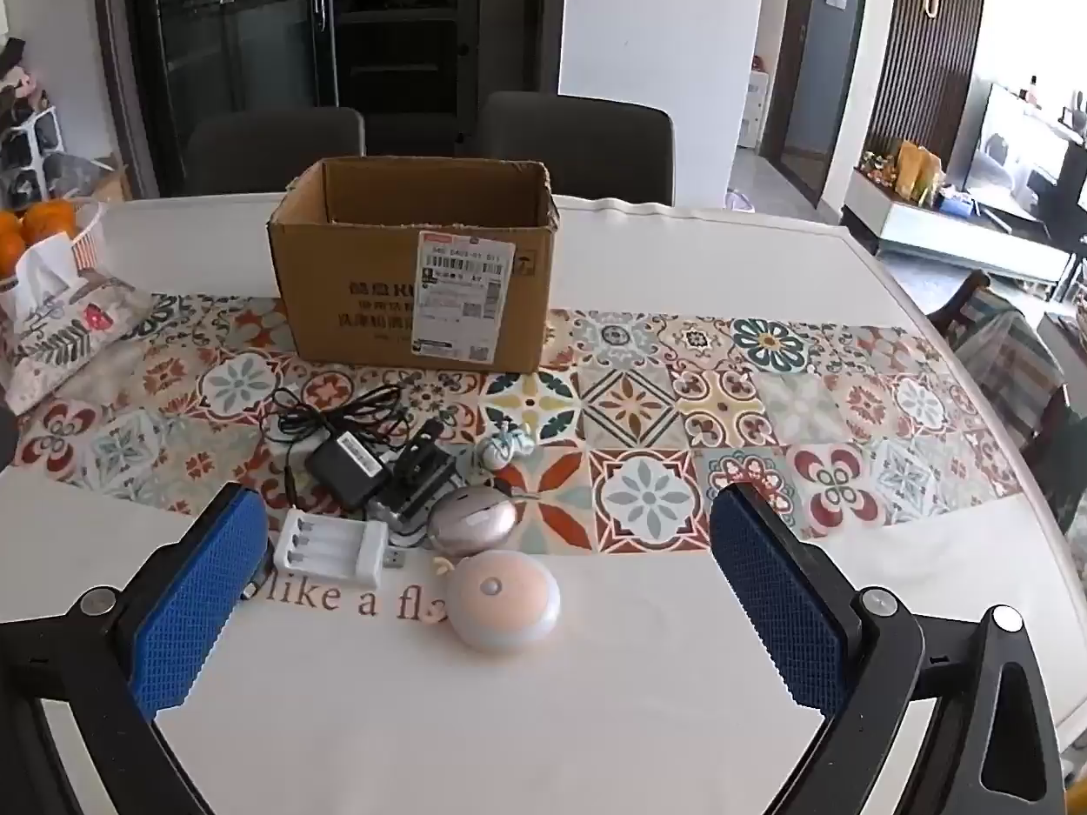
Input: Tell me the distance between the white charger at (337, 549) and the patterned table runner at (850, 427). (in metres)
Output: ~0.489 metres
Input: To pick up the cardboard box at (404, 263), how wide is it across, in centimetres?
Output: ~23.0 centimetres
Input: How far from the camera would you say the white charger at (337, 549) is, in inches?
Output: ~13.8 inches
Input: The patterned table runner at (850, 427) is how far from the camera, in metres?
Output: ~0.449 metres
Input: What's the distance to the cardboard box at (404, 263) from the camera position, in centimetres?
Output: ~41.9 centimetres
